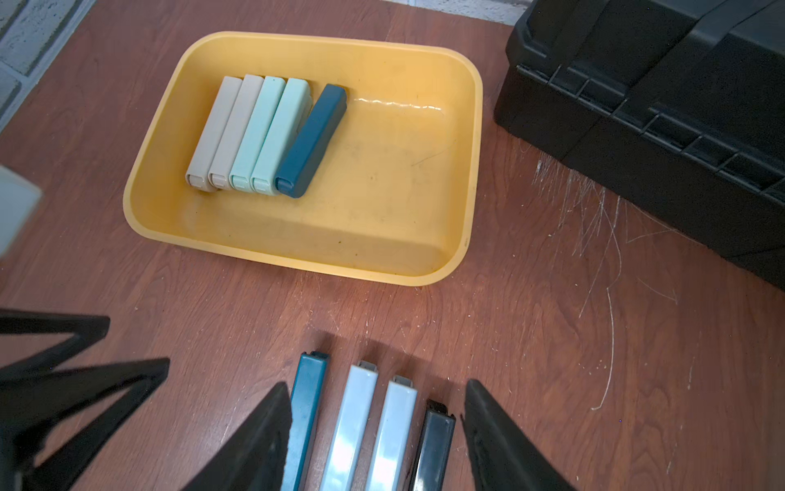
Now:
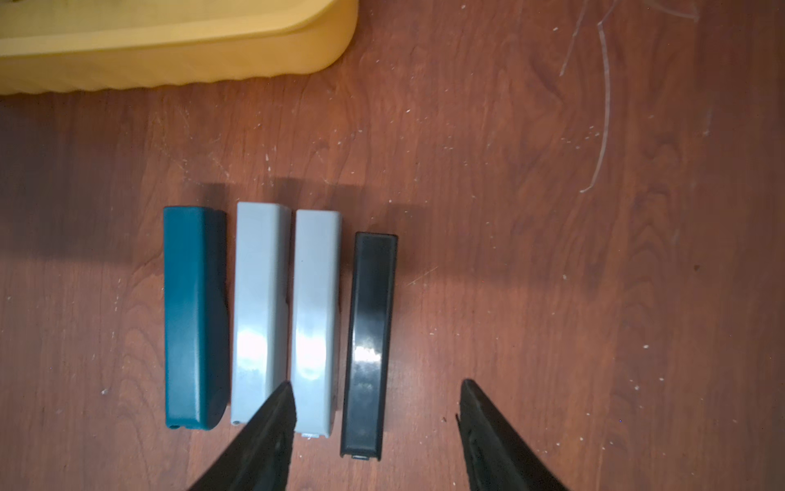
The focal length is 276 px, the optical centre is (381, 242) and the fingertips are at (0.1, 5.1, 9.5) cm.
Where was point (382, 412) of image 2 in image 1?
out of view
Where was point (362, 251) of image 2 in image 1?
[430, 425]
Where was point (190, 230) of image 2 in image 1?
[314, 373]
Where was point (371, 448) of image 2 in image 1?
out of view
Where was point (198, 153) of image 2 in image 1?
[322, 308]
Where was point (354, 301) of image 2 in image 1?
[418, 457]
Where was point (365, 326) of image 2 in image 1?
[424, 479]
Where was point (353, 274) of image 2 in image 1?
[420, 436]
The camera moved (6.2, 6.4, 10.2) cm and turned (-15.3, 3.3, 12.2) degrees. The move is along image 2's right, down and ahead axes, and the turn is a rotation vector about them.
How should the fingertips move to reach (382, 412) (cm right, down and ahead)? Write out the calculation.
Match in image 1: out of view, so can't triangulate
Depth ≈ 17.1 cm
Right of the camera ≈ 0.0 cm
Down from the camera ≈ 9.9 cm
From the fingertips = (right, down, depth) - fingertips = (0.0, 9.9, 17.1) - (0.1, 5.1, 9.5) = (-0.1, 4.8, 7.6) cm
Between the fingers? no
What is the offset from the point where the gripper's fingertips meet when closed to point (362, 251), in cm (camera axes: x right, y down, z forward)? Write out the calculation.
Match in image 1: (430, 425)
Lens distortion: small
Without the rotation = (430, 425) rotated by (15.3, -3.3, -12.2) degrees = (434, 322)
Disparity in x = 434 - 362 = 72 px
Pixels from centre = 434 - 381 = 53 px
Depth = (focal length · move right - pixels from centre · move ahead) / disparity = (276 · 6.2 - 53 · 10.2) / 72 = (1711.2 - 540.6) / 72 = 1170.6 / 72 = 16.3 cm
Right of the camera = (x - centre x) · depth / focal length = (362 - 381) · 16.3 / 276 = -1.1 cm
Down from the camera = (y - centre y) · depth / focal length = (251 - 242) · 16.3 / 276 = 0.5 cm
From the fingertips = (right, down, depth) - fingertips = (-1.1, 0.5, 16.3) - (0.1, 5.1, 9.5) = (-1.2, -4.6, 6.8) cm
Between the fingers? no
